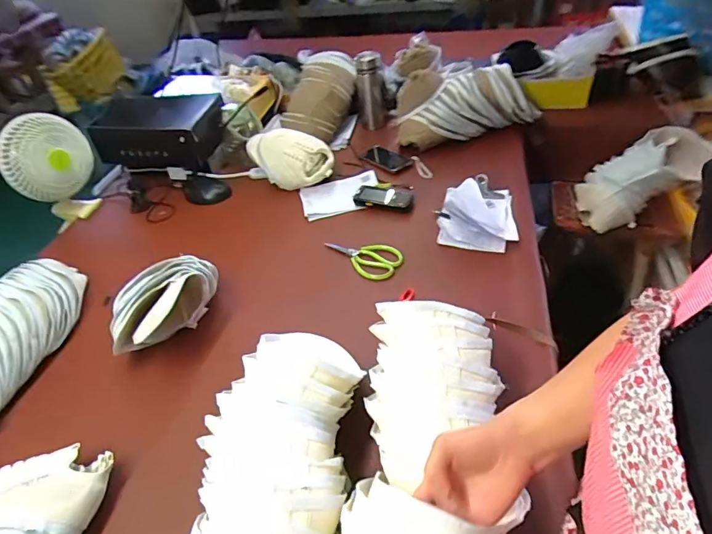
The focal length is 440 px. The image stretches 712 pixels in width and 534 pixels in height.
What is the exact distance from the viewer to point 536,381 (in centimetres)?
73.2

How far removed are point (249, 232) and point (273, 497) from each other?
0.727 meters

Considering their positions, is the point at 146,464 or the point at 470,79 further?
the point at 470,79

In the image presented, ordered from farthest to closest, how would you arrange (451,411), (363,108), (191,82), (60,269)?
1. (191,82)
2. (363,108)
3. (60,269)
4. (451,411)

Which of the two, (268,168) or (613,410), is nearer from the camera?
(613,410)

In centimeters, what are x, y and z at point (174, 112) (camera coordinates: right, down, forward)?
(-55.3, -47.0, 135.3)

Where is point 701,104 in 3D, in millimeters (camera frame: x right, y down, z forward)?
(929, -438, 1192)

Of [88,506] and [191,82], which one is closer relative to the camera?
[88,506]

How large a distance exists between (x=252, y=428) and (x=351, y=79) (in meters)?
1.146

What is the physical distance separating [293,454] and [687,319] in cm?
42.8

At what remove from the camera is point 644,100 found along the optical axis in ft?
4.234

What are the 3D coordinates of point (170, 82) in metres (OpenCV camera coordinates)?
(-0.648, -0.648, 1.553)

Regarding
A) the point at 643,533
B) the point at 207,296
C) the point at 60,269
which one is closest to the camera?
the point at 643,533

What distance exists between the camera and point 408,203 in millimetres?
1084

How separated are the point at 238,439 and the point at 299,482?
0.312 feet

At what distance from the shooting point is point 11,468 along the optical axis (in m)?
0.630

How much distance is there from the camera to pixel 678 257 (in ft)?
4.048

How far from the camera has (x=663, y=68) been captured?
118.4cm

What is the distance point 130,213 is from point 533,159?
1.168m

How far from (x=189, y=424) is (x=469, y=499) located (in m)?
0.505

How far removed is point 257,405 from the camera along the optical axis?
1.868 ft

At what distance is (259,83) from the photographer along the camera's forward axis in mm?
1468

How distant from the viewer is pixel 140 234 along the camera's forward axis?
118.0 cm
